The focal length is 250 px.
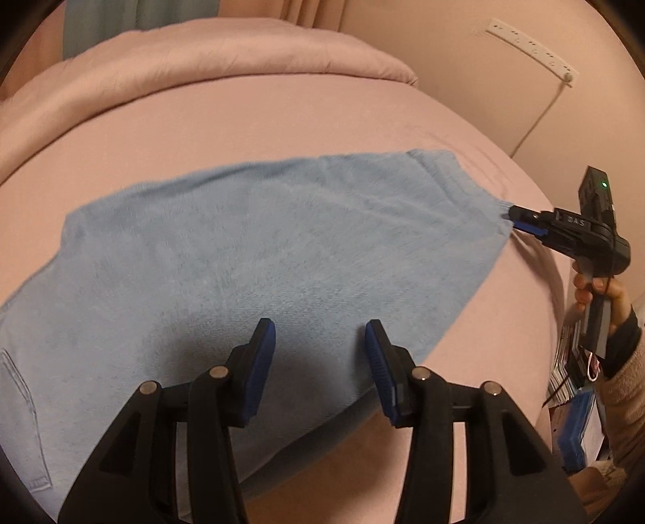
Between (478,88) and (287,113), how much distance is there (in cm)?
82.3

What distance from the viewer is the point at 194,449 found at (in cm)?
4.2

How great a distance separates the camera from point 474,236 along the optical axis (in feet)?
0.60

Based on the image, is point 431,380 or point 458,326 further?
point 458,326

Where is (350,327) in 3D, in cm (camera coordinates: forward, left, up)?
(12.7, -1.6, -3.4)

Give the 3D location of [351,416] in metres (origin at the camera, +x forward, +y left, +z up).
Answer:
(0.104, -0.015, -0.076)

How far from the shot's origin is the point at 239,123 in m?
0.24

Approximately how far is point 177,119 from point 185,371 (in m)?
0.29

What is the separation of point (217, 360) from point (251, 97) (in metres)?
0.34

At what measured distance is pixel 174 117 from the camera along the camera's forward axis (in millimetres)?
233

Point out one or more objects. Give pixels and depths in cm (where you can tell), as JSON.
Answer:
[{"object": "pink bed", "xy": [281, 117], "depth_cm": 25.5}, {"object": "rolled pink duvet", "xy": [241, 60], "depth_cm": 29.7}, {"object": "power strip", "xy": [531, 48]}]

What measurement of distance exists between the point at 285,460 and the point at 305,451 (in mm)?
11

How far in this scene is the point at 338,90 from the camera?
1.129 feet

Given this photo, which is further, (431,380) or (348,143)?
(348,143)

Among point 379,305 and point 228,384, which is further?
point 379,305

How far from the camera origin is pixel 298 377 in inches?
4.35

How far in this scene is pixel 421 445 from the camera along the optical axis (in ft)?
0.15

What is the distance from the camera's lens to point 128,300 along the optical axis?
0.358 feet
